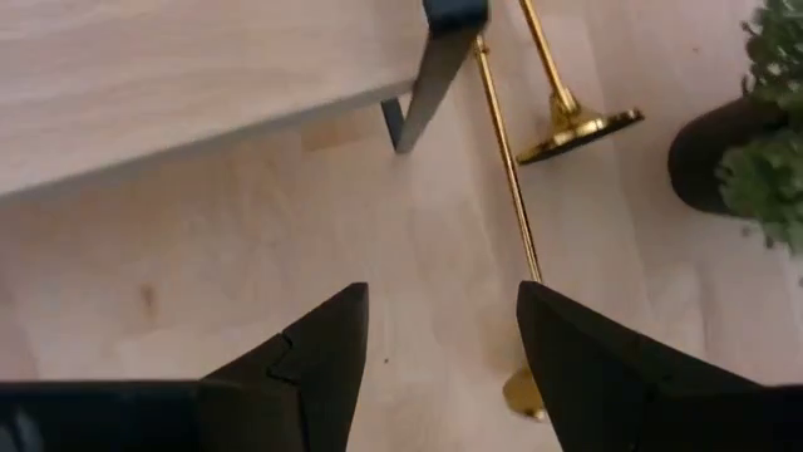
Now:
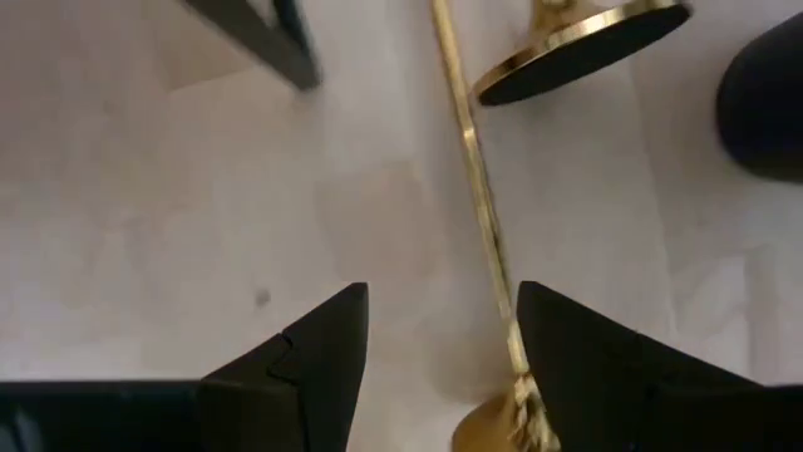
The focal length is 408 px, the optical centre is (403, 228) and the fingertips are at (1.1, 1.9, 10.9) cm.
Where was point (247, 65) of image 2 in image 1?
[365, 136]
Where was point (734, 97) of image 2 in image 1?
[678, 159]
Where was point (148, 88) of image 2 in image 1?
[294, 150]
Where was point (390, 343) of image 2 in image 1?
[453, 327]
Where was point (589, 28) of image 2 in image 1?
[588, 129]
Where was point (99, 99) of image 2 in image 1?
[261, 157]
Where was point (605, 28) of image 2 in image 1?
[597, 130]
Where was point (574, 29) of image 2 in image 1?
[579, 129]
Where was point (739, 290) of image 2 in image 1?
[693, 290]
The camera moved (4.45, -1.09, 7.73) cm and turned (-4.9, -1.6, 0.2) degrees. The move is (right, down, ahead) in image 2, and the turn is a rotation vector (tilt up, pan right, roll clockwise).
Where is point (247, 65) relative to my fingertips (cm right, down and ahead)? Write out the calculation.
Same point in image 1: (365, 136)
Lens distortion: small
With the camera's turn undone = (365, 136) rotated by (4.9, 1.6, -0.2) degrees = (375, 99)
Disparity in x = 375 - 247 = 128 px
Pixels from centre = 375 - 403 = -28 px
Depth = (focal length * move right - pixels from centre * move ahead) / disparity = (408 * 4.45 - (-28) * 7.73) / 128 = (1815.6 - (-216.44)) / 128 = 2032.04 / 128 = 15.9 cm
Right of the camera = (x - centre x) * depth / focal length = (247 - 403) * 15.9 / 408 = -6.1 cm
Down from the camera = (y - centre y) * depth / focal length = (65 - 228) * 15.9 / 408 = -6.4 cm
From the fingertips = (right, down, depth) - fingertips = (-6.1, -6.4, 15.9) - (1.1, 1.9, 10.9) = (-7.2, -8.3, 5.0) cm
Between the fingers? no
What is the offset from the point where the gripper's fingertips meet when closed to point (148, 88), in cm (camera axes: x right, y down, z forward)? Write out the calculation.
Same point in image 1: (294, 150)
Lens distortion: small
With the camera's turn undone = (294, 150) rotated by (4.9, 1.6, -0.2) degrees = (304, 114)
Disparity in x = 304 - 148 = 156 px
Pixels from centre = 304 - 403 = -99 px
Depth = (focal length * move right - pixels from centre * move ahead) / disparity = (408 * 4.45 - (-99) * 7.73) / 156 = (1815.6 - (-765.27)) / 156 = 2580.87 / 156 = 16.5 cm
Right of the camera = (x - centre x) * depth / focal length = (148 - 403) * 16.5 / 408 = -10.3 cm
Down from the camera = (y - centre y) * depth / focal length = (88 - 228) * 16.5 / 408 = -5.7 cm
From the fingertips = (right, down, depth) - fingertips = (-10.3, -5.7, 16.5) - (1.1, 1.9, 10.9) = (-11.4, -7.6, 5.6) cm
Between the fingers? no
